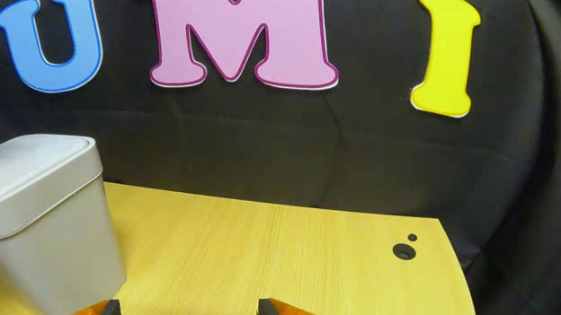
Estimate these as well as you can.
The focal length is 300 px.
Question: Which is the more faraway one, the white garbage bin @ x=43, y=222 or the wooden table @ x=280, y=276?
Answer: the wooden table

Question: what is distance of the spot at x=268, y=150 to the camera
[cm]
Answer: ~62.0 cm

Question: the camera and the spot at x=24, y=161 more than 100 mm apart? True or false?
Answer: true

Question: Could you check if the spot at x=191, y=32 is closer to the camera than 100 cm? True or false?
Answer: true

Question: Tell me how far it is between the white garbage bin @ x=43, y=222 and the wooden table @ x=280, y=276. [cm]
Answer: ~41.1 cm

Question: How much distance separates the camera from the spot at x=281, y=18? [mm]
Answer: ~463 mm

